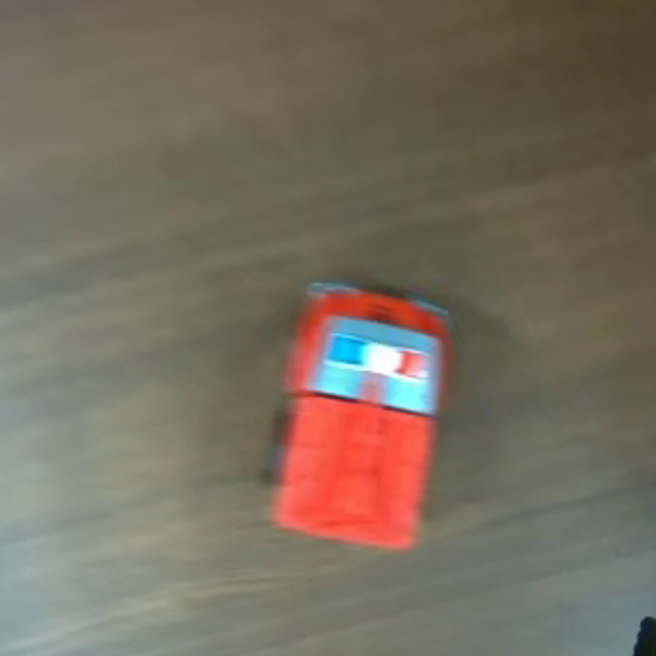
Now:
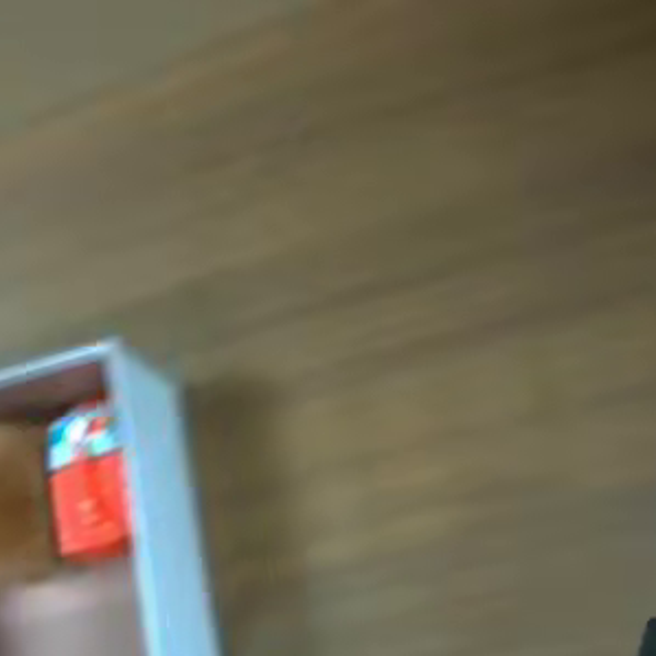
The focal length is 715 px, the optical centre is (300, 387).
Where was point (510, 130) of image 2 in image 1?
[304, 36]
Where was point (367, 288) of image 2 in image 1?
[93, 265]
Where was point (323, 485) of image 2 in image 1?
[29, 553]
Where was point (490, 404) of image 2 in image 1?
[258, 442]
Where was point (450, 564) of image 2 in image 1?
out of view
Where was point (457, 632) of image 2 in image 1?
out of view
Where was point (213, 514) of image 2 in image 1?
out of view
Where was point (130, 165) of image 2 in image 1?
out of view
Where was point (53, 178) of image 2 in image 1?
out of view
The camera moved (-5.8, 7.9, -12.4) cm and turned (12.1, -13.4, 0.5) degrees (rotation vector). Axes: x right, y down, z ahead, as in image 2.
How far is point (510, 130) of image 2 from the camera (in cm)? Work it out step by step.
Same point in image 1: (304, 36)
Lens distortion: small
Corrected for the turn = (304, 36) rotated by (-12.1, 13.4, -0.5) degrees = (466, 201)
Shift in y = 201 - 130 = 71 px
Pixels from centre = 201 - 387 = -186 px
Depth = (focal length × move down - pixels from centre × move ahead) / shift = (715 × 7.9 - (-186) × (-12.4)) / 71 = (5648.5 - 2306.4) / 71 = 3342.1 / 71 = 47.1 cm
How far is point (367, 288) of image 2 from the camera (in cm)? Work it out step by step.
Same point in image 1: (93, 265)
Lens distortion: small
Corrected for the turn = (93, 265) rotated by (-12.1, 13.4, -0.5) degrees = (267, 421)
Shift in y = 421 - 288 = 133 px
Pixels from centre = 421 - 387 = 34 px
Depth = (focal length × move down - pixels from centre × move ahead) / shift = (715 × 7.9 - 34 × (-12.4)) / 133 = (5648.5 - (-421.6)) / 133 = 6070.1 / 133 = 45.6 cm
